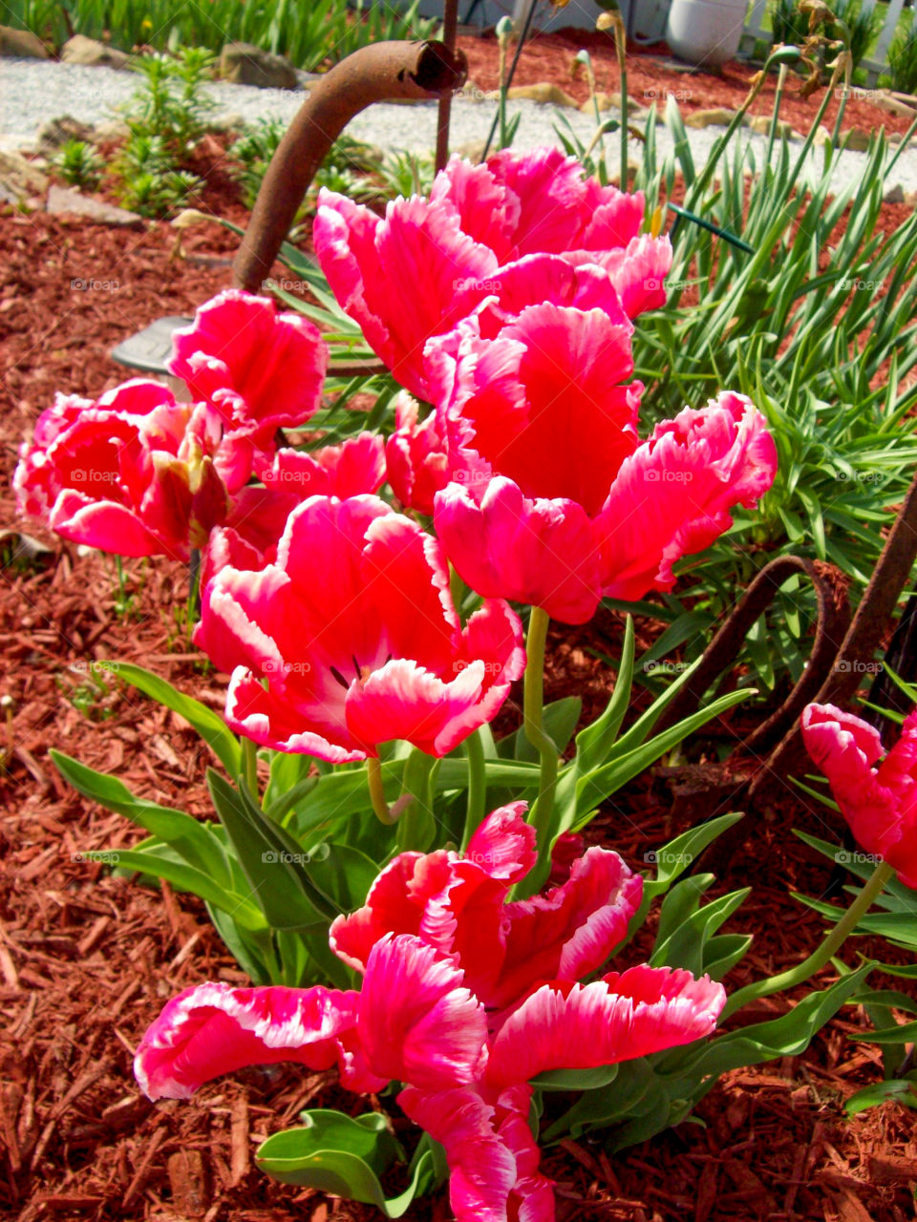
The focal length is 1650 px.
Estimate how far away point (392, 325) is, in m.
0.672
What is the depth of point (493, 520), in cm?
58.5
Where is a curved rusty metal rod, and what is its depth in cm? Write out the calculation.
Position in the image: (326, 130)
Opposite edges: (232, 282), (428, 42)
Size in the image = √((428 − 232)² + (282 − 42)²) = 310 px
Real size ≈ 15.9 cm
Distance from the camera = focal length × real size / size in the image = 1650 × 15.9 / 310 = 84.6 cm
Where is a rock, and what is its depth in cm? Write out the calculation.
Position in the image: (88, 208)
Opposite edges: (48, 197), (142, 221)
Size in the image = √((142 − 48)² + (221 − 197)²) = 97 px
Real size ≈ 12.0 cm
Distance from the camera = focal length × real size / size in the image = 1650 × 12.0 / 97 = 204.1 cm
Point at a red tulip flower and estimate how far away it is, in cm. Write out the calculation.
Position in the image: (479, 251)
Opposite edges: (328, 280), (641, 219)
Size in the image = √((641 − 328)² + (280 − 219)²) = 319 px
Real size ≈ 13.1 cm
Distance from the camera = focal length × real size / size in the image = 1650 × 13.1 / 319 = 67.8 cm
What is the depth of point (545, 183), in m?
0.707
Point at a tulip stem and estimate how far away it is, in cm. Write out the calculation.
Position in the image: (537, 725)
Opposite edges: (535, 607), (544, 852)
Size in the image = √((544 − 535)² + (852 − 607)²) = 245 px
Real size ≈ 10.0 cm
Distance from the camera = focal length × real size / size in the image = 1650 × 10.0 / 245 = 67.3 cm
